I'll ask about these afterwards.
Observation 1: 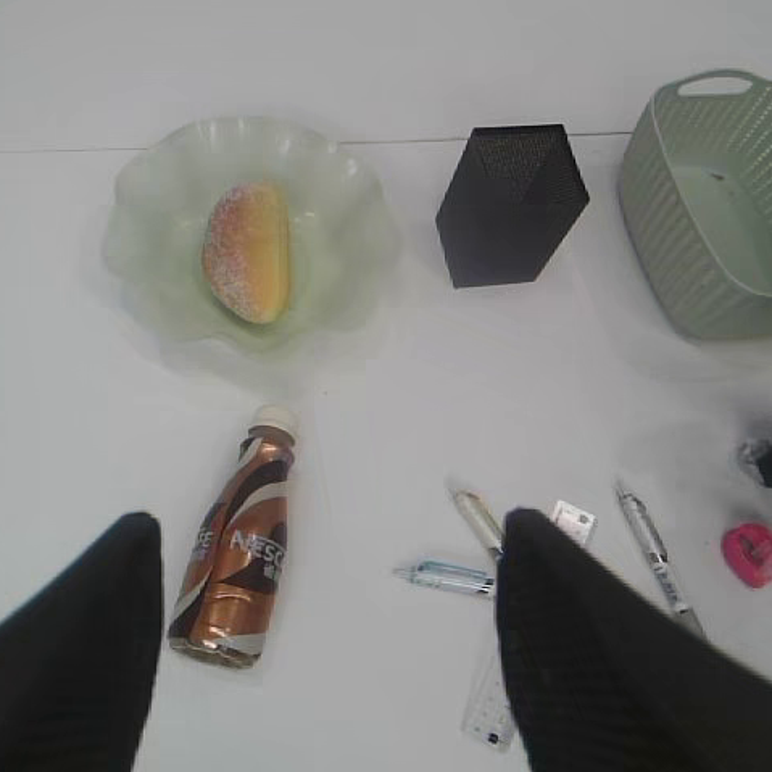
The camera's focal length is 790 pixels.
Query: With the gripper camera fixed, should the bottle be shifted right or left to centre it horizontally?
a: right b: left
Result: a
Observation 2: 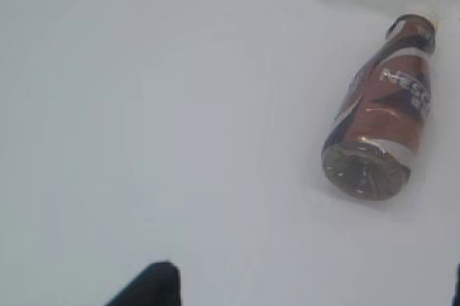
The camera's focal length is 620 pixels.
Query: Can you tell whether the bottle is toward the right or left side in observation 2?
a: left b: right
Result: b
